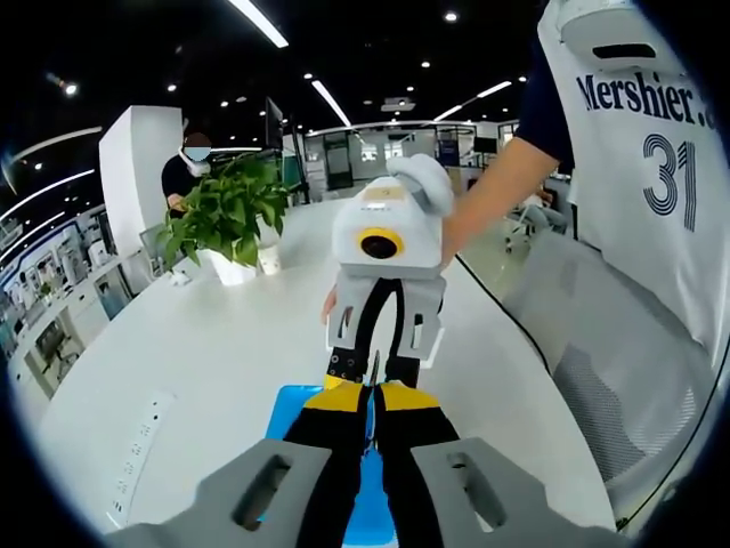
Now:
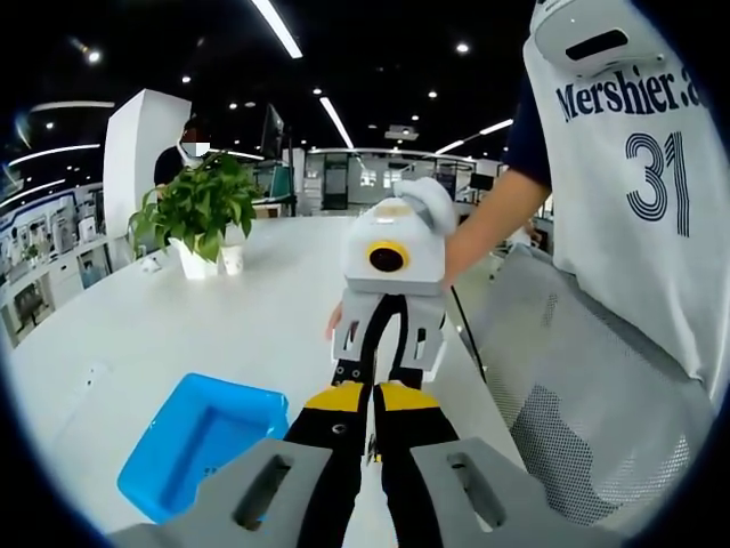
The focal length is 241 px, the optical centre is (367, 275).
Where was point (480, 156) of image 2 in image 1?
[480, 119]
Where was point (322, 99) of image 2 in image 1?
[314, 83]
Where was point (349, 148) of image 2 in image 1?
[347, 126]
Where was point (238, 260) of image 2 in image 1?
[276, 260]
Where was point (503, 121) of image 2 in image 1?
[501, 83]
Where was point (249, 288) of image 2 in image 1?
[294, 285]
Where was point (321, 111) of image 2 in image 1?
[314, 94]
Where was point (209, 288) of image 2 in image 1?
[249, 292]
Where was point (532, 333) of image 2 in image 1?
[563, 301]
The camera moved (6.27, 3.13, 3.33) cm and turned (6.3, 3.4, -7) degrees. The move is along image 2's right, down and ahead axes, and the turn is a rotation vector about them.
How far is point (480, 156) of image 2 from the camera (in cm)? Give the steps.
Same point in image 1: (480, 119)
Lens distortion: too large to triangulate
Estimated depth ≈ 484.3 cm
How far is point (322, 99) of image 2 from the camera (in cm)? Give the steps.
Same point in image 1: (314, 83)
Lens distortion: too large to triangulate
Estimated depth ≈ 311.5 cm
